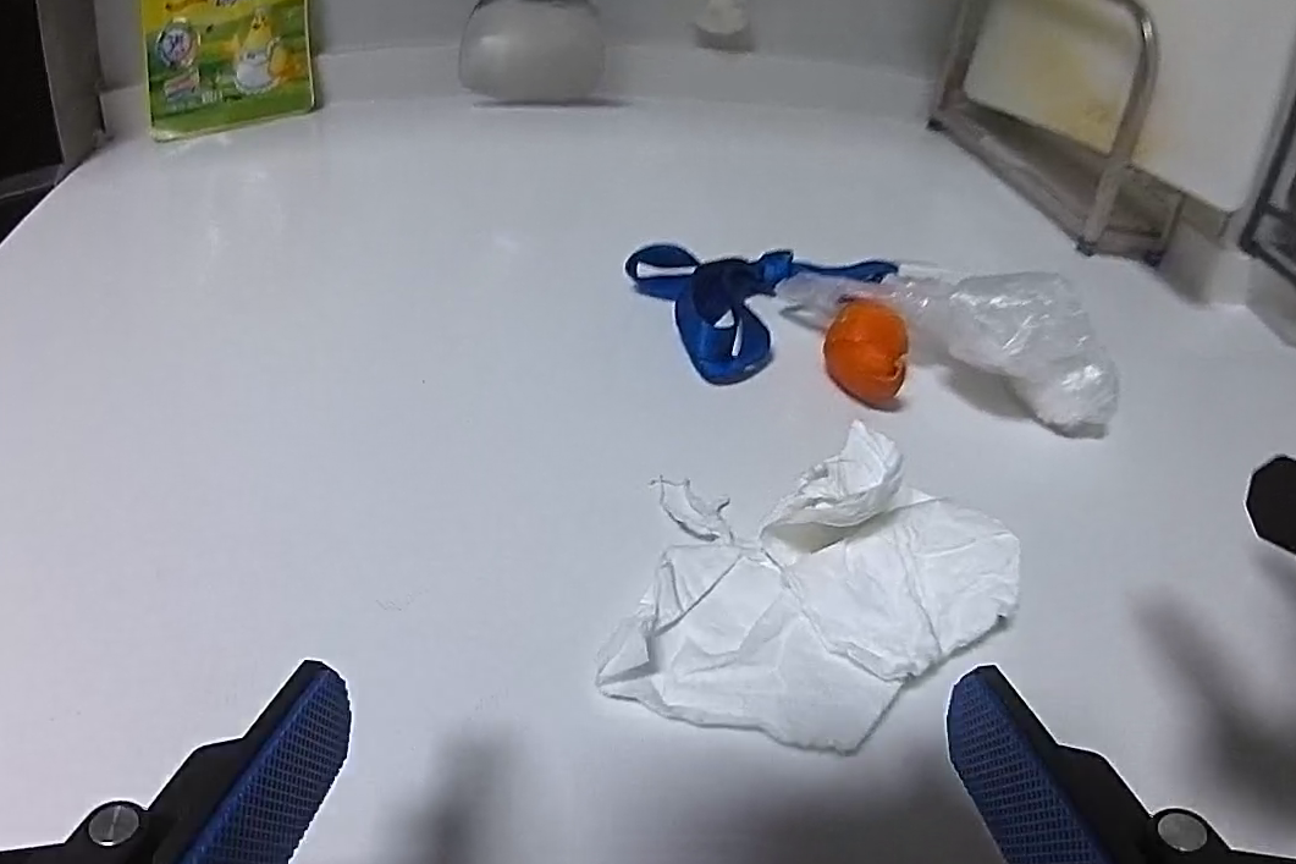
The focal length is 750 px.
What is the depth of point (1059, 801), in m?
0.074
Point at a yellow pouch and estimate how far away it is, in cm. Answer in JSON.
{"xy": [230, 14], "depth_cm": 38.4}
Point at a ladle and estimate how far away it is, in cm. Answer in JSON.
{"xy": [530, 33], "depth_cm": 40.8}
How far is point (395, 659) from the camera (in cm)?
16.9
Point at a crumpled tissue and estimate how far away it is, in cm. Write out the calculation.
Pixel: (808, 606)
Edges: (774, 740), (871, 431)
Size in the image = sqrt((871 - 774)**2 + (740 - 431)**2) = 324 px
Real size ~ 8.0 cm
Depth = focal length * real size / size in the image = 750 * 8.0 / 324 = 18.5 cm
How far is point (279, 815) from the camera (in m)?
0.080
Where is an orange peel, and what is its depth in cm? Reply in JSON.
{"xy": [867, 351], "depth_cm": 24.8}
